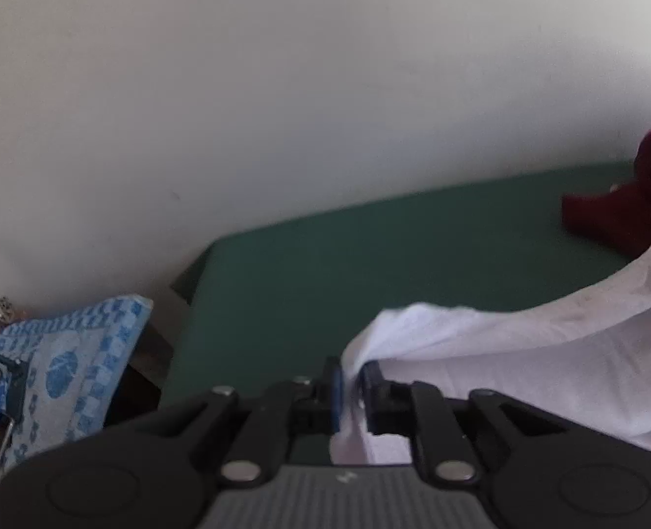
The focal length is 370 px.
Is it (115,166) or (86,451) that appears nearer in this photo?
(86,451)

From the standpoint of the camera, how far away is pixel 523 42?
31.1 cm

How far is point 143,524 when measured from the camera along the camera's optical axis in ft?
0.148

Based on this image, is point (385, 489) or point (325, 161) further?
point (325, 161)

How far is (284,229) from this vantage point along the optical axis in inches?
17.44

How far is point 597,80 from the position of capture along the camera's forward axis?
325mm

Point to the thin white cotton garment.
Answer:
[559,357]

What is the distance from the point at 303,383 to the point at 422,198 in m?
0.338

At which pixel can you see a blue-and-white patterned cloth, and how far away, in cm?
(69, 366), 40.0 cm

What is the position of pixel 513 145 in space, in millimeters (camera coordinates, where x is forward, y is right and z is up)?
(387, 225, 149)

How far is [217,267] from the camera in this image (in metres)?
0.432

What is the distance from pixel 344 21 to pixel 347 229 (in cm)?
22.6

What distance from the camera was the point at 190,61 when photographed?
0.326m

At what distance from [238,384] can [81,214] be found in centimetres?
35.5

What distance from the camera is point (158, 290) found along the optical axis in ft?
1.752

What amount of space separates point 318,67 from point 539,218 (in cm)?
27.4

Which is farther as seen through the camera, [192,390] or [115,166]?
[115,166]

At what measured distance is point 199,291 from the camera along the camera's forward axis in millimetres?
409

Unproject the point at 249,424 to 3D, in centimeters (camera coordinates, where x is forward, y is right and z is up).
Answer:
(8.1, -1.9, -3.8)
